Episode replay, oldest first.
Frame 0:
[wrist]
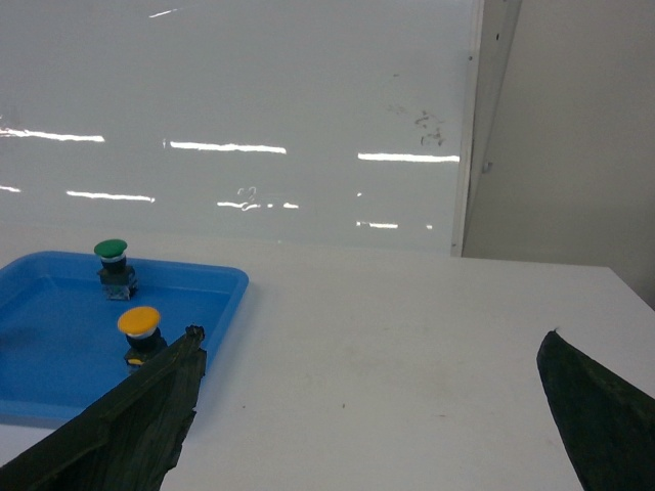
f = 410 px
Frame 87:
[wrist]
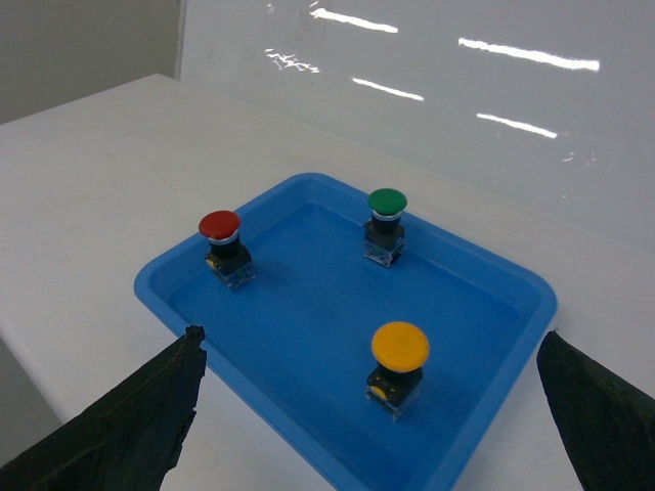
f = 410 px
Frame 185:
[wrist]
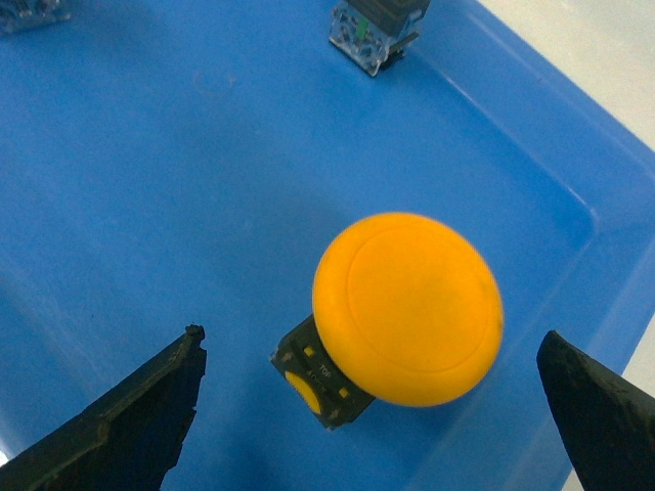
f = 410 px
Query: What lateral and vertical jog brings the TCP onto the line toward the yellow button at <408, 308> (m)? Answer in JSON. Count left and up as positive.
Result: {"left_m": -0.006, "up_m": 0.024}
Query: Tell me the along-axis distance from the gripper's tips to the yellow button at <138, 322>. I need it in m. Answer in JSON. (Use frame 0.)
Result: {"result_m": 0.231}
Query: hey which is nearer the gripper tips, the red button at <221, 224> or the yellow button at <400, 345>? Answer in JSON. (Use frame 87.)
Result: {"result": "yellow button"}
